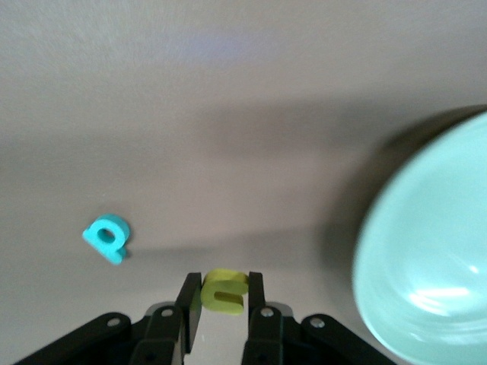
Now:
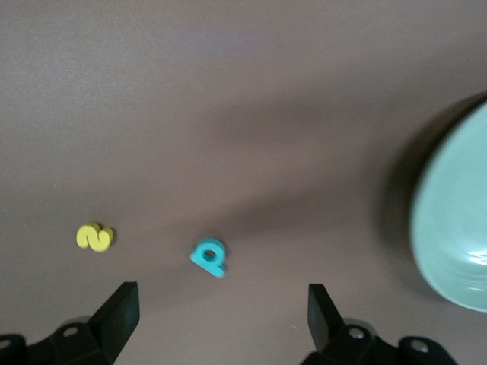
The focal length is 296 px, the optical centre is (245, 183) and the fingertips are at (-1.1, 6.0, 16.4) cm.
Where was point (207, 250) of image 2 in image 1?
[106, 228]
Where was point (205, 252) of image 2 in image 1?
[102, 231]
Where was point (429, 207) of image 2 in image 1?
[383, 235]
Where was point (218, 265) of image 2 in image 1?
[115, 249]
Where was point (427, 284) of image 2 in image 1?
[364, 320]
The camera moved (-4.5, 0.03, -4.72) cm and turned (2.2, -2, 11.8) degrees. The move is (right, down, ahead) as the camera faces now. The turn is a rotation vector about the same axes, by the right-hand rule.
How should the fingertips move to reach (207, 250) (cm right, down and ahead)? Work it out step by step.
Match in image 1: (106, 228)
Lens distortion: small
Without the rotation = (106, 228) rotated by (-2.2, 2, -11.8) degrees = (130, 265)
Parallax in x = 130 − 207 = -77 px
Pixels from centre = 130 − 245 = -115 px
Depth = (focal length × move right − pixels from centre × move ahead) / parallax = (296 × (-4.5) − (-115) × (-4.72)) / (-77) = (-1332 − 542.8) / (-77) = -1874.8 / (-77) = 24.3 cm
Right of the camera = (x − centre x) × depth / focal length = (207 − 245) × 24.3 / 296 = -3.1 cm
Down from the camera = (y − centre y) × depth / focal length = (250 − 183) × 24.3 / 296 = 5.5 cm
Offset = (right, down, depth) − fingertips = (-3.1, 5.5, 24.3) − (-1.1, 6.0, 16.4) = (-2.0, -0.5, 7.9) cm
Between the fingers? no
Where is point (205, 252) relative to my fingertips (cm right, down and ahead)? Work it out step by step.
Match in image 1: (102, 231)
Lens distortion: small
Without the rotation = (102, 231) rotated by (-2.2, 2, -11.8) degrees = (127, 269)
Parallax in x = 127 − 205 = -78 px
Pixels from centre = 127 − 245 = -118 px
Depth = (focal length × move right − pixels from centre × move ahead) / parallax = (296 × (-4.5) − (-118) × (-4.72)) / (-78) = (-1332 − 556.96) / (-78) = -1888.96 / (-78) = 24.2 cm
Right of the camera = (x − centre x) × depth / focal length = (205 − 245) × 24.2 / 296 = -3.3 cm
Down from the camera = (y − centre y) × depth / focal length = (252 − 183) × 24.2 / 296 = 5.6 cm
Offset = (right, down, depth) − fingertips = (-3.3, 5.6, 24.2) − (-1.1, 6.0, 16.4) = (-2.2, -0.4, 7.8) cm
Between the fingers? no
